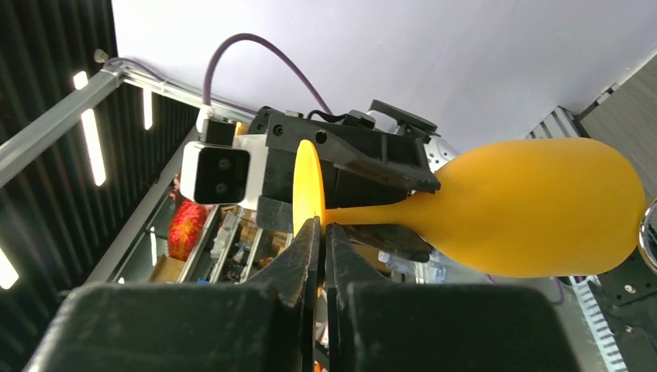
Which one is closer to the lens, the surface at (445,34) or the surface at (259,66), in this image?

surface at (445,34)

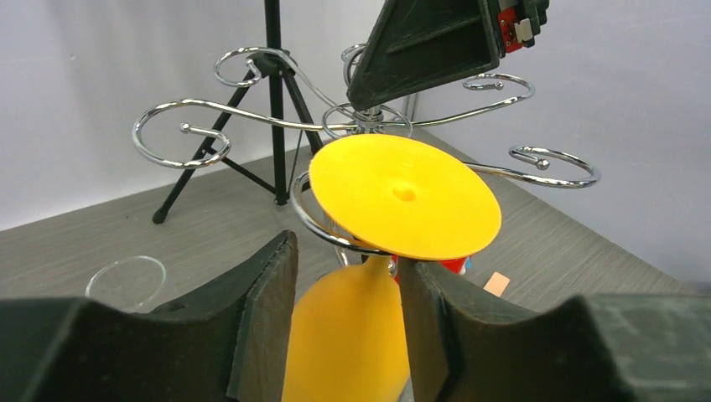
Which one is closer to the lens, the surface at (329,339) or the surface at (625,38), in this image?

surface at (329,339)

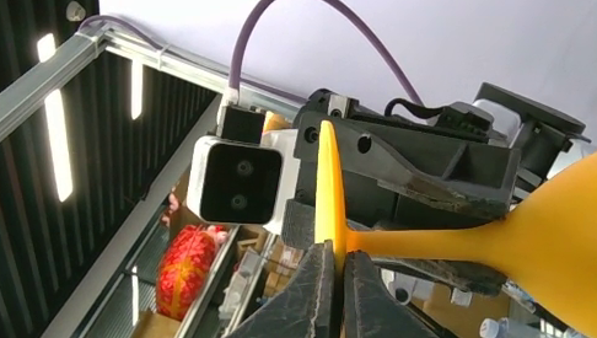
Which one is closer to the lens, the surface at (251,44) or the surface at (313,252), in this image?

surface at (313,252)

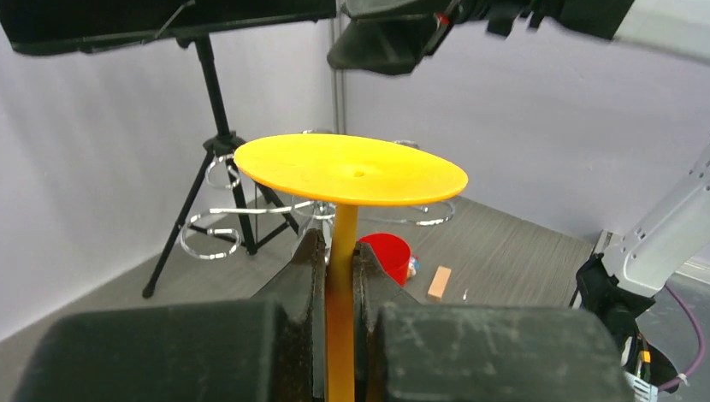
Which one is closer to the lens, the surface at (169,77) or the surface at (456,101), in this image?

surface at (169,77)

